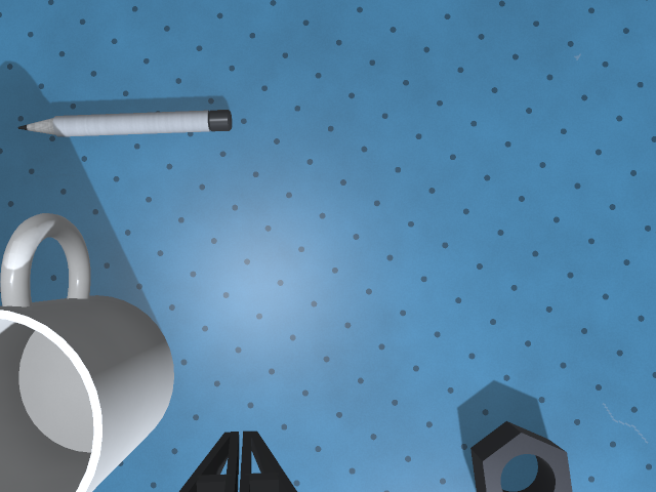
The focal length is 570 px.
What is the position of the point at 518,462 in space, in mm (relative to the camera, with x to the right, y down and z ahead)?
(93, 107, 289)

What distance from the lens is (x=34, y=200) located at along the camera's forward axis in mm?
287

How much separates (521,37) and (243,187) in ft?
0.525

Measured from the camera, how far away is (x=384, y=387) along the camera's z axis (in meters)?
0.288

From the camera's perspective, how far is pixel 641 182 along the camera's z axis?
0.971ft

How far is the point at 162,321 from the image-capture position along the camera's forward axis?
0.940ft

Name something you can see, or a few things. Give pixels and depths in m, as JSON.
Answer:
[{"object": "mug", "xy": [22, 385], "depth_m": 0.279}, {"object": "nut", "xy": [513, 445], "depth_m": 0.269}, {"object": "pen", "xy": [134, 123], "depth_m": 0.280}]

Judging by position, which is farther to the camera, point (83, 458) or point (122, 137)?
point (122, 137)

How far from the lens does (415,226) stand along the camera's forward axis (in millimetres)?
292

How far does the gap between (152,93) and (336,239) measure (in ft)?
0.398

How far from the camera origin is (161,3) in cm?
29.3

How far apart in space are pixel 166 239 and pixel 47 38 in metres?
0.123

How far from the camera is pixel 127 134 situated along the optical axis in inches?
11.41

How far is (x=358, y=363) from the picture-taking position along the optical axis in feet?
0.946

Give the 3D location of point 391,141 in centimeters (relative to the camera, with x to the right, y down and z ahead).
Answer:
(3.2, -5.3, 29.3)

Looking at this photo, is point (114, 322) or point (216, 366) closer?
point (114, 322)

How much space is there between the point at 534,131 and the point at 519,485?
0.576 feet

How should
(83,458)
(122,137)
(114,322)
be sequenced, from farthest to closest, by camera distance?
(122,137), (83,458), (114,322)
